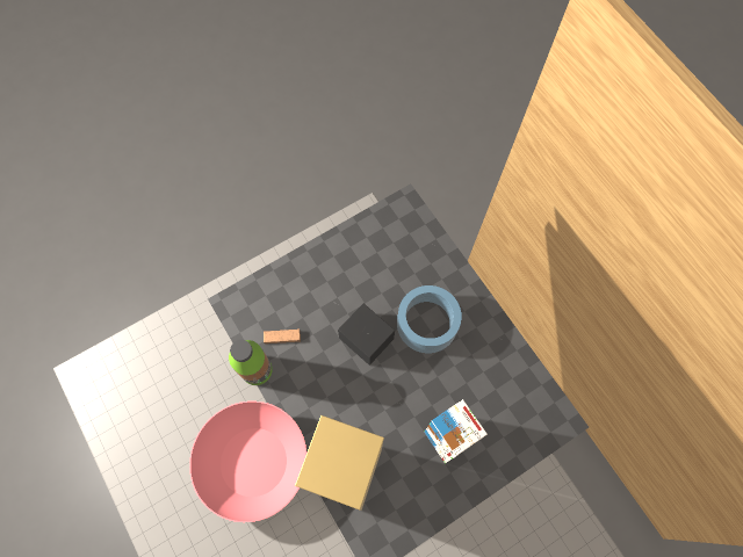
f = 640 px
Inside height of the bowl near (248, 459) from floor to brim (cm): 4.5
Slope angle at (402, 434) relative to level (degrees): 0
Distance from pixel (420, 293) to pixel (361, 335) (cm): 12.0
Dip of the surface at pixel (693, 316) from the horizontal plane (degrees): 90
